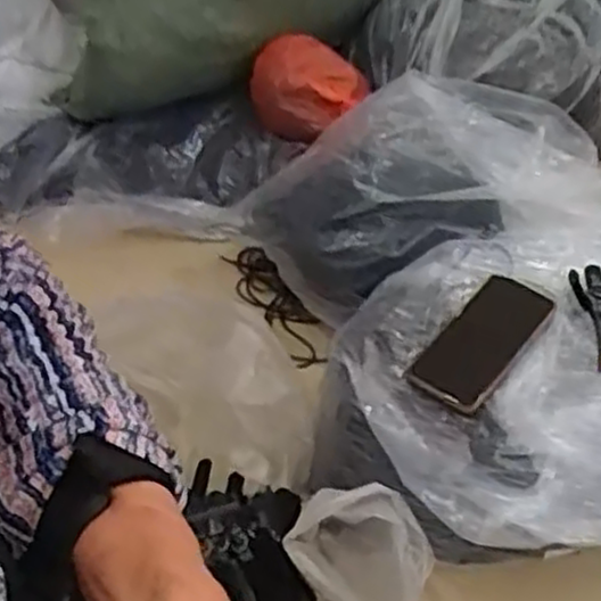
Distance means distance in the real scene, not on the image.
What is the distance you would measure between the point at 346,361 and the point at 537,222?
0.29 metres

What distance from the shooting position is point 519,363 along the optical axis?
0.80m

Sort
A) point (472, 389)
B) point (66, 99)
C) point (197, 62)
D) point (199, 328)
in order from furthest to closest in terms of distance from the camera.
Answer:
point (66, 99) → point (197, 62) → point (199, 328) → point (472, 389)

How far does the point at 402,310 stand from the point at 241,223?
1.284ft

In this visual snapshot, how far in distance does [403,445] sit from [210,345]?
25.1 centimetres

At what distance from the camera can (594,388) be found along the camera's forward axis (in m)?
0.78

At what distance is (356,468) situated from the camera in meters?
0.80

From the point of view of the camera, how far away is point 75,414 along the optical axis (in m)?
0.33

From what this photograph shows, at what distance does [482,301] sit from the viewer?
0.83 meters

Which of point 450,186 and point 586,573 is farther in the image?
point 450,186

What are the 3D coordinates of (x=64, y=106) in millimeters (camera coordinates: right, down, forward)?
(-363, -298, 1312)

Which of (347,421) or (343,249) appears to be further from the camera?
(343,249)

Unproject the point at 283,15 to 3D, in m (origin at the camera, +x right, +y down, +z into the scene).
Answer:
(-0.023, -0.402, 1.196)

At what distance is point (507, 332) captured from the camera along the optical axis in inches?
31.69

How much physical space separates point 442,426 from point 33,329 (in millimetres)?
473

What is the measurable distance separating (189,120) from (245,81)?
0.10 metres

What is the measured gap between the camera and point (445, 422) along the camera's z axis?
75.7 cm

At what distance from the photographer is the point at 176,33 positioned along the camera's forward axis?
1.17 m

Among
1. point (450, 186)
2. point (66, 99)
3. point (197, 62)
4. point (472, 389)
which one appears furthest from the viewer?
point (66, 99)

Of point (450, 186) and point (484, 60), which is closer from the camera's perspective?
point (450, 186)

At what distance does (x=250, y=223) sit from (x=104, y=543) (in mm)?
865

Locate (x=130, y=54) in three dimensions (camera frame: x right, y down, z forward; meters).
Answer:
(-0.246, -0.356, 1.233)

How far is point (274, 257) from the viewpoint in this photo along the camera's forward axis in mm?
1125
